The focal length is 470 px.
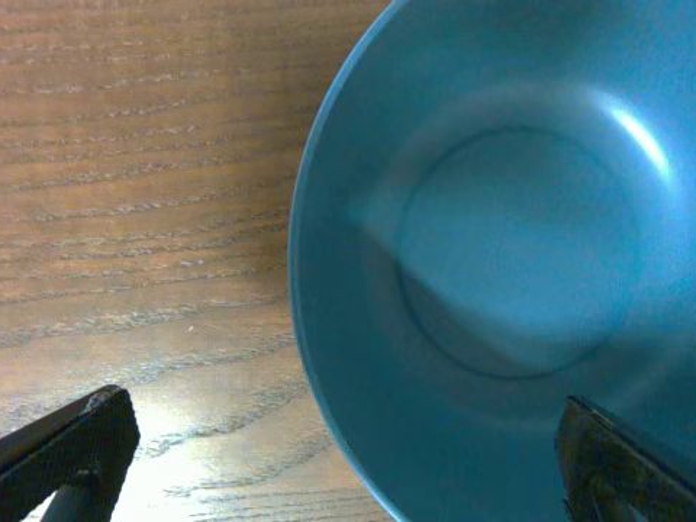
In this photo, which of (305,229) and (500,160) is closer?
(305,229)

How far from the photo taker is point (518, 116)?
0.17 meters

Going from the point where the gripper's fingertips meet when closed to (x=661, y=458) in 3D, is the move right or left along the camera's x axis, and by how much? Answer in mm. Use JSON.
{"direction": "right", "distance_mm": 47}

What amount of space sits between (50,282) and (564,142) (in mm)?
191

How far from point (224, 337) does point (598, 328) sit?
0.457 feet

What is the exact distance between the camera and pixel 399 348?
6.63 inches

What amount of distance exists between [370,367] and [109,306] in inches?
3.68

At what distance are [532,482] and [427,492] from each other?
1.75 inches

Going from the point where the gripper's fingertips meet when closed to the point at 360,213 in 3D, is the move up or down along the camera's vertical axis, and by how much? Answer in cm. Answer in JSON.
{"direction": "up", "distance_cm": 5.1}

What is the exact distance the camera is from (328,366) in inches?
4.63

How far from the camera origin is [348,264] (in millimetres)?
157

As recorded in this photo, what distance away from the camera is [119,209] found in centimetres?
16.2

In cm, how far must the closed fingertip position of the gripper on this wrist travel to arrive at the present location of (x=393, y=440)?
4.2

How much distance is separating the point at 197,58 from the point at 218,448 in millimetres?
139

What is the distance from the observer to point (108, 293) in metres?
0.16

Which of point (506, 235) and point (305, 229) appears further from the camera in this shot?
point (506, 235)

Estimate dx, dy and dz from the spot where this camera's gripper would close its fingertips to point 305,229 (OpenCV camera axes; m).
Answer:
(-0.008, -0.042, 0.015)

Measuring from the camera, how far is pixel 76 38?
0.16 m

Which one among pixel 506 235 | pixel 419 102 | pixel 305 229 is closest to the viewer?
pixel 305 229

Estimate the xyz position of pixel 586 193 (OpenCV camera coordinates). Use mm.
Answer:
(89, -25, 177)

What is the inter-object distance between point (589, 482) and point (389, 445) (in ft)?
0.18

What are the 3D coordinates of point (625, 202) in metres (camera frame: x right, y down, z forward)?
(0.104, -0.022, 0.177)

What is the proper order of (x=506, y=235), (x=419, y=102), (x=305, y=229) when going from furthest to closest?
(x=506, y=235) → (x=419, y=102) → (x=305, y=229)

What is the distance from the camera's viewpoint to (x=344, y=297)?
150 millimetres

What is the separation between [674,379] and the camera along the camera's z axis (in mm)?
168

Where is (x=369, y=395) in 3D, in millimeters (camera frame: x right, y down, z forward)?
(6, 39, 137)
